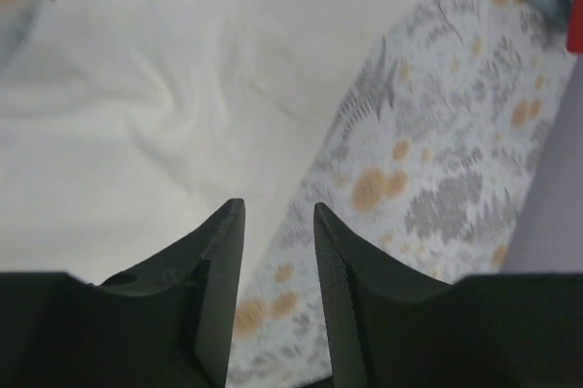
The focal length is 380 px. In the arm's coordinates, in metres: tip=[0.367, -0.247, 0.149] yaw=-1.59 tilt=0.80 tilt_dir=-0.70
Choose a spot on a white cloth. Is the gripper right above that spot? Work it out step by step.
White cloth: pixel (186, 70)
Spot straight below the gripper: (168, 142)
Offset right in the image ≈ 0.015 m
Offset up in the image ≈ 0.047 m
Image right, in the arm's axes = (cos(yaw), sin(yaw)) = (cos(-1.59), sin(-1.59)) = (-0.019, -1.000)
Image up, in the arm's axes = (-sin(yaw), cos(yaw)) = (1.000, -0.019)
Move = offset right · image right + offset up · image up = 0.015 · (-0.019, -1.000) + 0.047 · (1.000, -0.019) = (0.047, -0.016) m
Goal = tip + move = (0.367, -0.247) + (0.047, -0.016) = (0.414, -0.263) m
Length of the move = √(0.047² + (-0.016)²) = 0.050 m
Lined up (within 0.02 m)? 0.050 ≥ 0.02, so no
